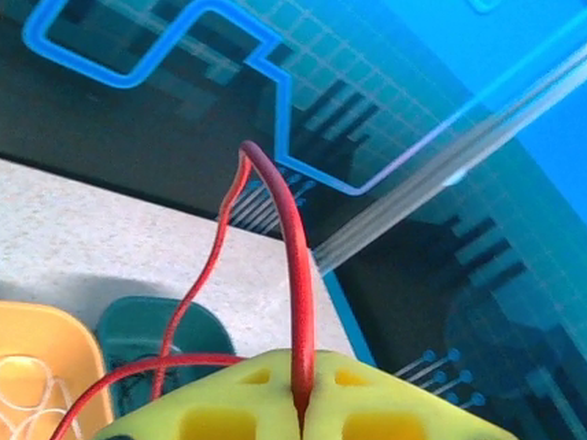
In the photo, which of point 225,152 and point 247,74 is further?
point 225,152

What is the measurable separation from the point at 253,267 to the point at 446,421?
0.770 metres

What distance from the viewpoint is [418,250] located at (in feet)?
3.097

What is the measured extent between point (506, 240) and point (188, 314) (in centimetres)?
52.8

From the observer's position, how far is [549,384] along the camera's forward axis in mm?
770

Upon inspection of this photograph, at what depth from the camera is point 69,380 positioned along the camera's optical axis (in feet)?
1.509

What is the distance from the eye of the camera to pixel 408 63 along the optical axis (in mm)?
712

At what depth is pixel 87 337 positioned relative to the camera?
0.458 m

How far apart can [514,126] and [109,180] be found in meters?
0.635

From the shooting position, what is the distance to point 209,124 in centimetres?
67.5

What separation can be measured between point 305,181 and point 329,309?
23.4cm

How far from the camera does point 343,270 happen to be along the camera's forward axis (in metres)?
1.040

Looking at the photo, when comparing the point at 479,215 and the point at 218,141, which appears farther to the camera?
the point at 479,215

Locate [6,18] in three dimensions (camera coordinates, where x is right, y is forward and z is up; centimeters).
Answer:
(-26.2, 47.3, 18.4)

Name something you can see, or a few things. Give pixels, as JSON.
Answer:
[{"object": "red cable", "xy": [302, 269]}]

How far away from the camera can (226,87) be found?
2.084 ft

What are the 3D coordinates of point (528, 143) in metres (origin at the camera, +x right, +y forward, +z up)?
(0.381, 0.855, 0.125)

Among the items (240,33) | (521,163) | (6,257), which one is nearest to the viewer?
(6,257)
